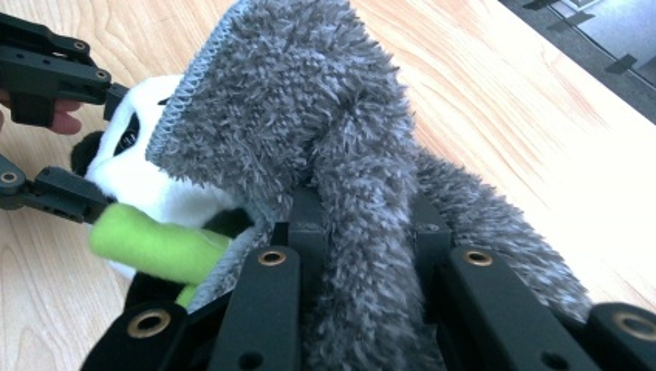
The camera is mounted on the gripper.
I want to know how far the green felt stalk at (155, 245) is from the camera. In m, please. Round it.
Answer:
~0.10 meters
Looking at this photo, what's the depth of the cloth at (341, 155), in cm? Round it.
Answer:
~9 centimeters
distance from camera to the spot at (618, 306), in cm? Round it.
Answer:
~6 centimeters
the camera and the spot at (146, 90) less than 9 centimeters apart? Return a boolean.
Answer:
false
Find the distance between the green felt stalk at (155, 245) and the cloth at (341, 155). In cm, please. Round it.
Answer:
~6 centimeters
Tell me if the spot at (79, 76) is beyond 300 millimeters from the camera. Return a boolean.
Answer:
false
